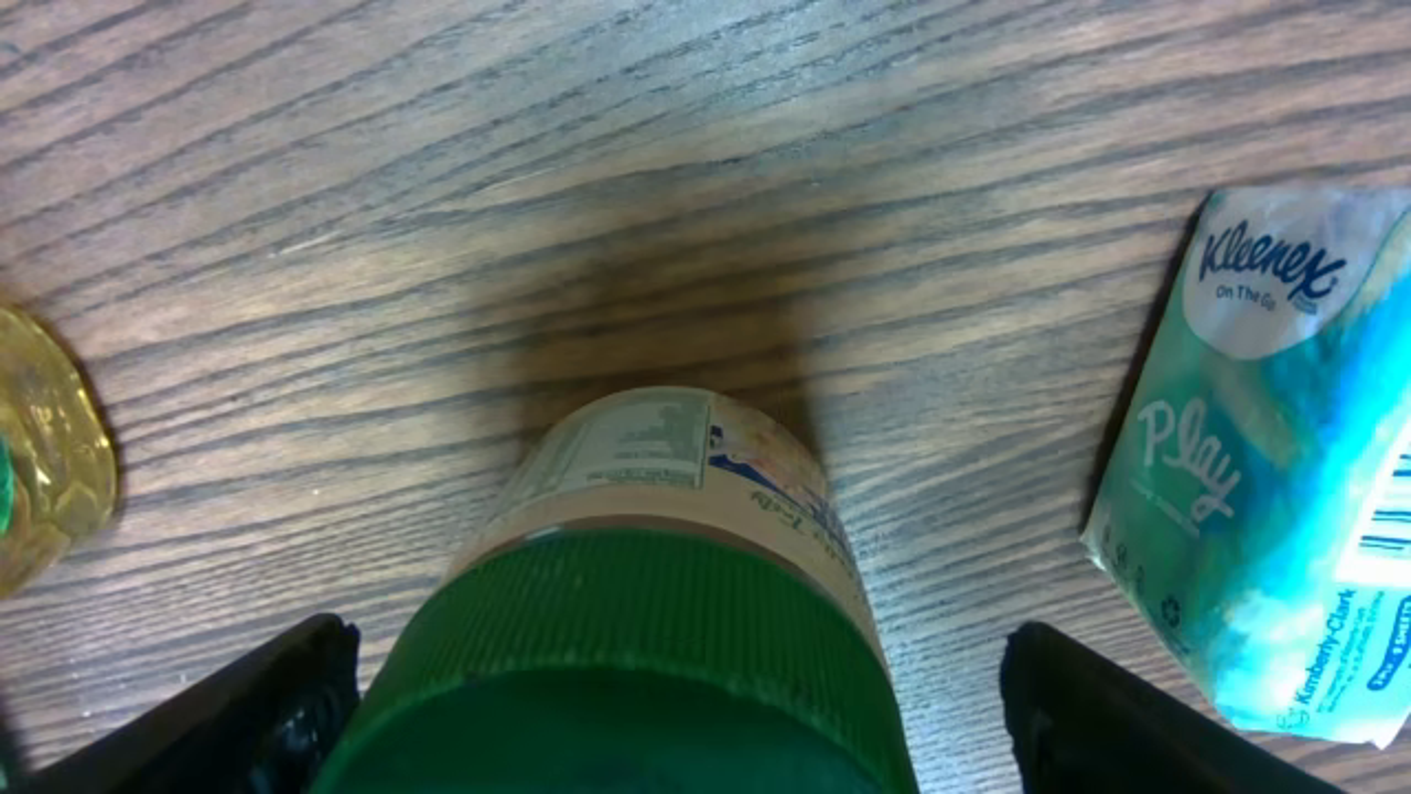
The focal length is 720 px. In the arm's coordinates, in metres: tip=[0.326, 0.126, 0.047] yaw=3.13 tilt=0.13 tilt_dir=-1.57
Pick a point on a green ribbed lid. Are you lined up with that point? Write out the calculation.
Green ribbed lid: at (625, 662)
Where the gripper would land: (700, 484)
Error right in the picture ≈ -0.006 m
Error up in the picture ≈ 0.021 m, after correcting for the viewing angle (in raw pixels, the point is below the landing spot)
Picture right, in the arm's axes = (cos(yaw), sin(yaw)) = (cos(3.13), sin(3.13)) = (-1.000, 0.012)
Picture up, in the arm's axes = (-sin(yaw), cos(yaw)) = (-0.012, -1.000)
Move = error right * picture right + error up * picture up = -0.006 * (-1.000, 0.012) + 0.021 * (-0.012, -1.000) = (0.006, -0.021) m
Target = tip + move = (0.326, 0.126) + (0.006, -0.021) = (0.332, 0.105) m
Length of the move = sqrt(0.006^2 + (-0.021)^2) = 0.022 m
Lined up (within 0.02 m)? 0.022 >= 0.02, so no
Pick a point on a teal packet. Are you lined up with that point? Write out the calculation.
Teal packet: at (1246, 537)
Where the gripper would land: (700, 484)
Error right in the picture ≈ 0.080 m
Error up in the picture ≈ 0.011 m, after correcting for the viewing angle (in raw pixels, the point is below the landing spot)
Picture right, in the arm's axes = (cos(yaw), sin(yaw)) = (cos(3.13), sin(3.13)) = (-1.000, 0.012)
Picture up, in the arm's axes = (-sin(yaw), cos(yaw)) = (-0.012, -1.000)
Move = error right * picture right + error up * picture up = 0.080 * (-1.000, 0.012) + 0.011 * (-0.012, -1.000) = (-0.080, -0.010) m
Target = tip + move = (0.326, 0.126) + (-0.080, -0.010) = (0.246, 0.116) m
Length of the move = sqrt((-0.080)^2 + (-0.010)^2) = 0.081 m
Lined up (within 0.02 m)? 0.081 >= 0.02, so no
